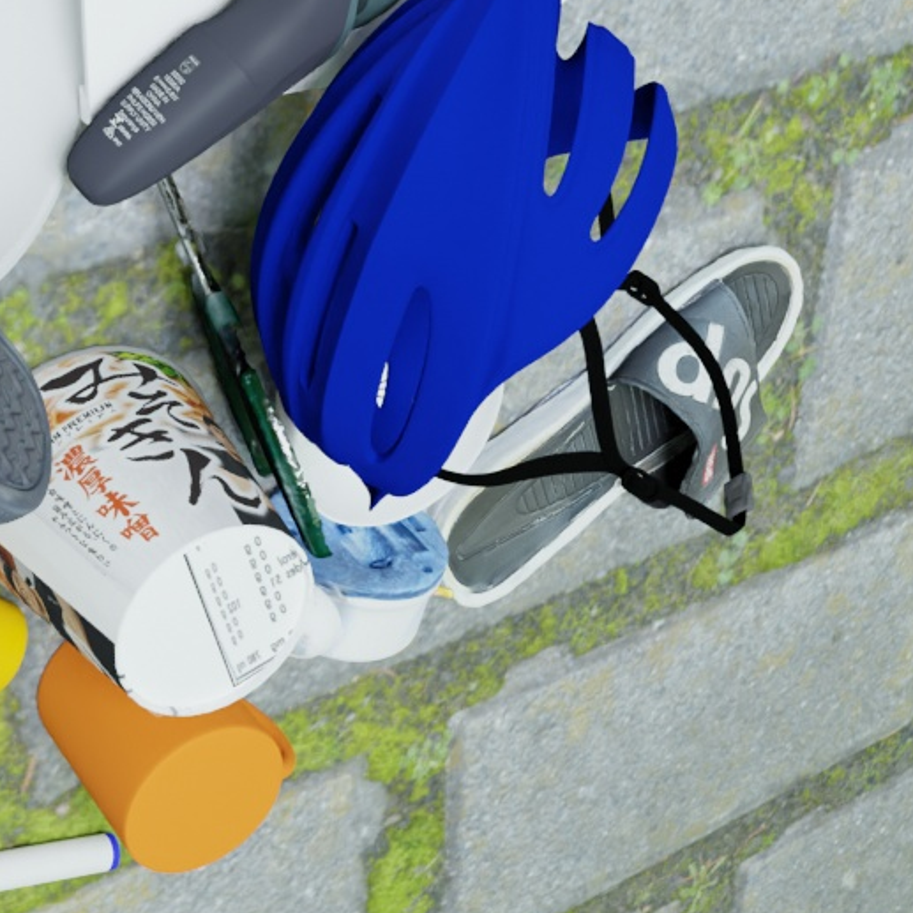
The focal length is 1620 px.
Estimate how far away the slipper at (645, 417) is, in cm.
86.3
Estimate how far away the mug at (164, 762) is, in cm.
74.6
